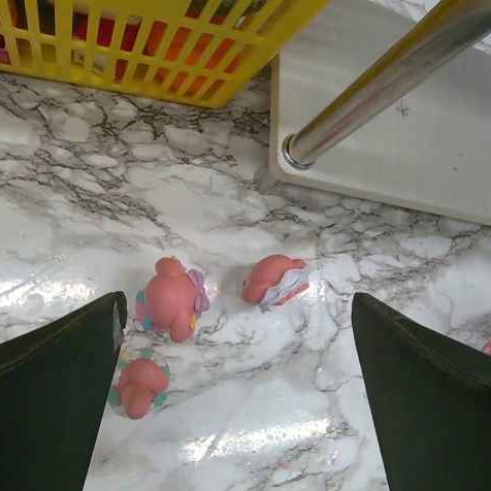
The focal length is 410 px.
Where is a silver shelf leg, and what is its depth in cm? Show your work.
Location: (386, 93)
Edges: (387, 51), (415, 88)
Size in pixels = √((415 − 387)² + (88 − 51)²) = 46 px
Actual size ≈ 2.4 cm
Depth = focal length × actual size / size in pixels = 410 × 2.4 / 46 = 21.4 cm
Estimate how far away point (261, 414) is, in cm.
33.5
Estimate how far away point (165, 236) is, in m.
0.331
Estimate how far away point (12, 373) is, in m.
0.081
